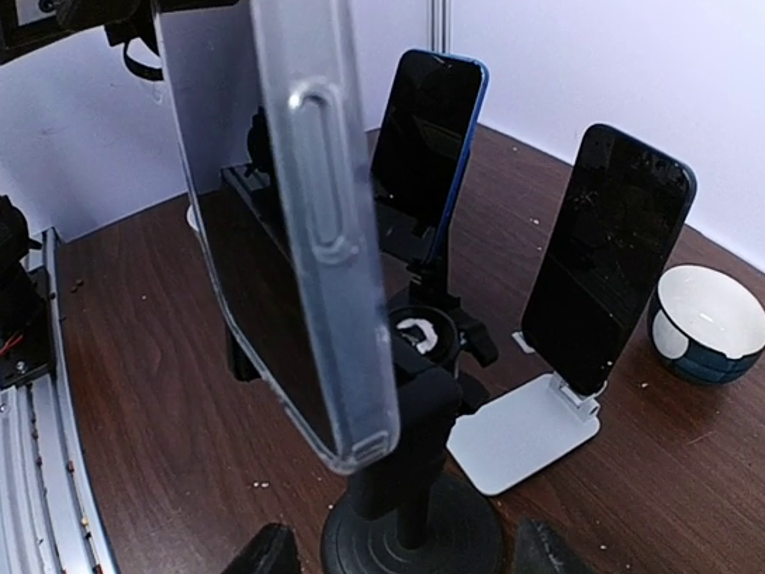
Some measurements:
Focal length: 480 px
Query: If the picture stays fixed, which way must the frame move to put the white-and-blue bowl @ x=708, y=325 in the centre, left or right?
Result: right
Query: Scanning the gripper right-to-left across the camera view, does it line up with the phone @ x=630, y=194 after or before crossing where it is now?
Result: before
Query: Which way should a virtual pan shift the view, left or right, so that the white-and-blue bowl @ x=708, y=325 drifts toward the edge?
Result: left
